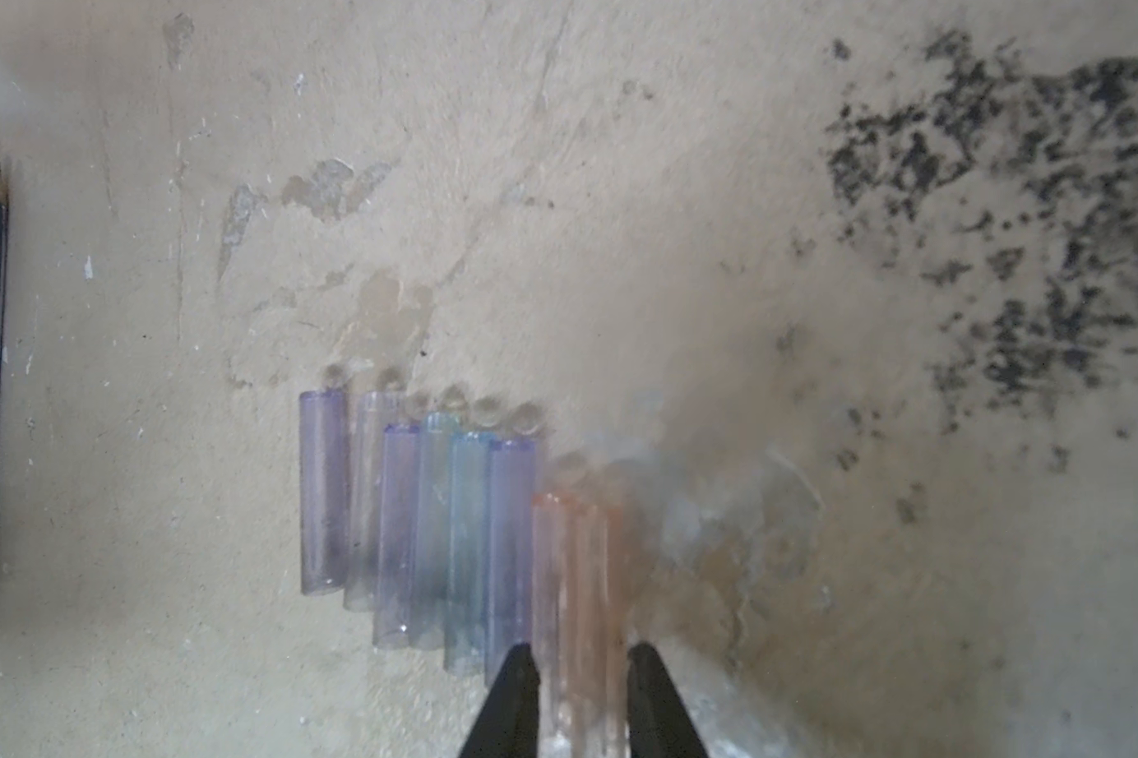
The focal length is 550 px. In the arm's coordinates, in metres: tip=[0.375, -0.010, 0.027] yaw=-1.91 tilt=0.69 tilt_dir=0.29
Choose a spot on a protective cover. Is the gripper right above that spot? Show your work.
Protective cover: at (423, 529)
Spot straight below the gripper: (612, 647)
Error right in the picture ~ -0.047 m
Error up in the picture ~ 0.016 m
Picture right, in the arm's axes = (cos(yaw), sin(yaw)) = (cos(-1.91), sin(-1.91)) = (-0.333, -0.943)
Picture up, in the arm's axes = (-sin(yaw), cos(yaw)) = (0.943, -0.333)
Move = error right * picture right + error up * picture up = -0.047 * (-0.333, -0.943) + 0.016 * (0.943, -0.333) = (0.031, 0.039) m
Goal = tip + move = (0.375, -0.010) + (0.031, 0.039) = (0.406, 0.029) m
Length of the move = sqrt(0.031**2 + 0.039**2) = 0.050 m
Lined up (within 0.02 m)? 0.050 >= 0.02, so no
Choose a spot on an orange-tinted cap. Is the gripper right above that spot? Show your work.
Orange-tinted cap: at (594, 640)
Spot straight below the gripper: (612, 647)
Error right in the picture ~ -0.003 m
Error up in the picture ~ 0.001 m
Picture right, in the arm's axes = (cos(yaw), sin(yaw)) = (cos(-1.91), sin(-1.91)) = (-0.333, -0.943)
Picture up, in the arm's axes = (-sin(yaw), cos(yaw)) = (0.943, -0.333)
Move = error right * picture right + error up * picture up = -0.003 * (-0.333, -0.943) + 0.001 * (0.943, -0.333) = (0.002, 0.002) m
Goal = tip + move = (0.375, -0.010) + (0.002, 0.002) = (0.377, -0.008) m
Length of the move = sqrt(0.002**2 + 0.002**2) = 0.003 m
Lined up (within 0.02 m)? 0.003 < 0.02, so yes
